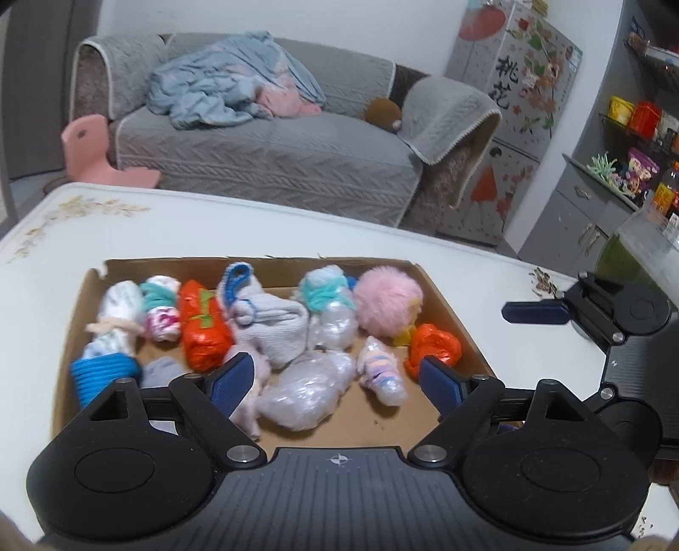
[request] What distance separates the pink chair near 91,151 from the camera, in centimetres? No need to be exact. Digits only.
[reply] 75
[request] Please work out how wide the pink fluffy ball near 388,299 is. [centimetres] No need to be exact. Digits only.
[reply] 7
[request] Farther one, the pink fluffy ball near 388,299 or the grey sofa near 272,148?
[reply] grey sofa
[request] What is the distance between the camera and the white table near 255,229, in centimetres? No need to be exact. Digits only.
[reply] 40
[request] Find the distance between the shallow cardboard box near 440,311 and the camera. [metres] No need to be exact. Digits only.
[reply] 0.30
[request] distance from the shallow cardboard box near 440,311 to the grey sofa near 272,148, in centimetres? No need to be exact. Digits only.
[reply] 92
